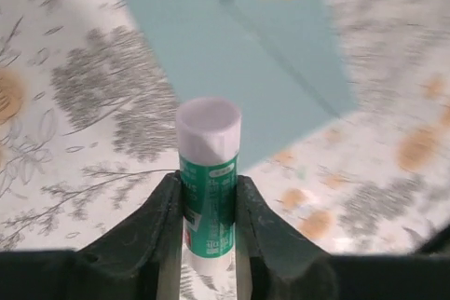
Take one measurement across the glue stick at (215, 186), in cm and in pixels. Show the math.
Actual size ~ 1.6 cm
Edges: (183, 186), (235, 186)
Apparent size = 235 - 183 = 52 px
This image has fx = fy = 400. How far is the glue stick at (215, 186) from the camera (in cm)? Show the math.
Depth = focal length * actual size / apparent size = 400 * 1.6 / 52 = 12.3 cm
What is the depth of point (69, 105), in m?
0.224
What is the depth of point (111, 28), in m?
0.214
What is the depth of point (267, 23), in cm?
23.9
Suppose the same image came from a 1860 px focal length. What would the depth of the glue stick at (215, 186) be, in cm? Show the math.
Depth = focal length * actual size / apparent size = 1860 * 1.6 / 52 = 57.2 cm
